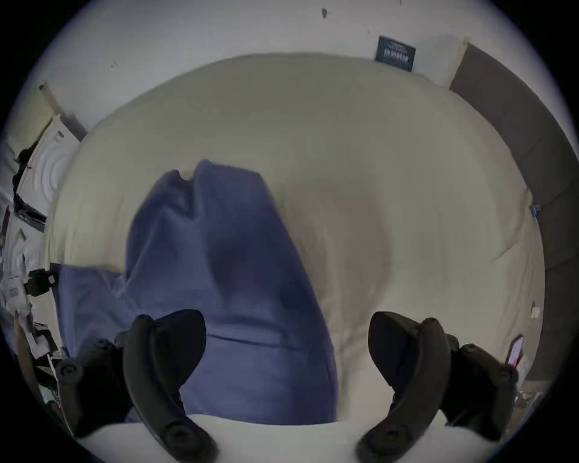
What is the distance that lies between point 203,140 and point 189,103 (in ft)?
0.53

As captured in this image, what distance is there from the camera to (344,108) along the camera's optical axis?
18.9cm

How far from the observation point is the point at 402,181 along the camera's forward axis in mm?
144

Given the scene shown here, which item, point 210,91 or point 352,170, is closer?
point 352,170

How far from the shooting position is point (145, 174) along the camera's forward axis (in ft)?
0.56

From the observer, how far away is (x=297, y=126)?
0.576 feet

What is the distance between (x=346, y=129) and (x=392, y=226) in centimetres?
12.5

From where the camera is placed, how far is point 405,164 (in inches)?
5.98

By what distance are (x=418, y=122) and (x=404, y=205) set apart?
180 millimetres

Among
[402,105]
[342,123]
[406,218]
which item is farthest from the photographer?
[402,105]

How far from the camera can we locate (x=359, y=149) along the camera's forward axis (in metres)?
0.16

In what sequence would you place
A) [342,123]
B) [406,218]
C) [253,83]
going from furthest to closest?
[253,83] > [342,123] > [406,218]

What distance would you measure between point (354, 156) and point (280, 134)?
84 millimetres

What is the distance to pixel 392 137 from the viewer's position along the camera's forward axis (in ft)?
0.55

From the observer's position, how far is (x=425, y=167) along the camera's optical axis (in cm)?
15.0

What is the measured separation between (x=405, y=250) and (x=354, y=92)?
10.17 inches

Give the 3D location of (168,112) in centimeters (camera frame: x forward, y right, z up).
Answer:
(22.7, -23.8, 23.5)

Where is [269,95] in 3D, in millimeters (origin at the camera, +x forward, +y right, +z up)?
(209, -31, 209)

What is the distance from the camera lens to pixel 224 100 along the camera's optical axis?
21.4cm

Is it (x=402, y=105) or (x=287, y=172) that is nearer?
(x=287, y=172)

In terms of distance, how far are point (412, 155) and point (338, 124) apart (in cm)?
9.7

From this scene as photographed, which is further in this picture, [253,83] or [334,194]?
[253,83]

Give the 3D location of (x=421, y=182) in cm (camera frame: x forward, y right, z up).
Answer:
(14.4, 14.2, 5.3)
